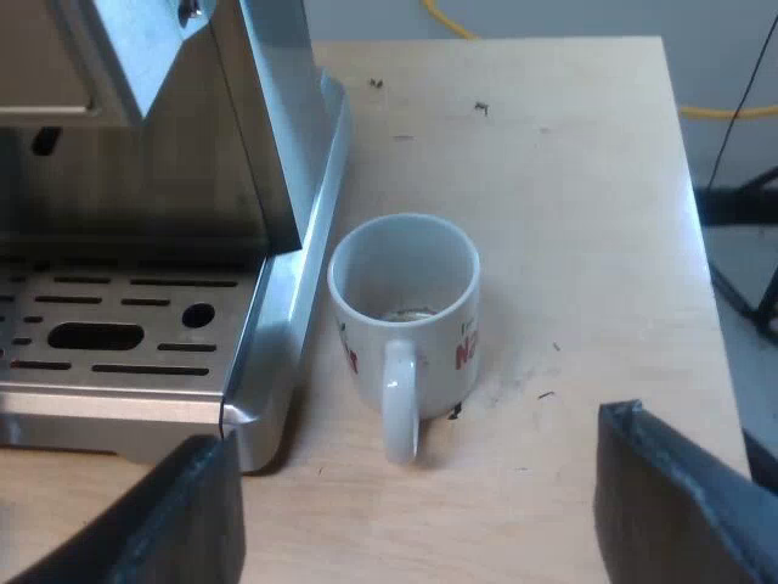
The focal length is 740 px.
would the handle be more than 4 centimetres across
no

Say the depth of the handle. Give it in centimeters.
The camera is 37 centimetres from the handle.

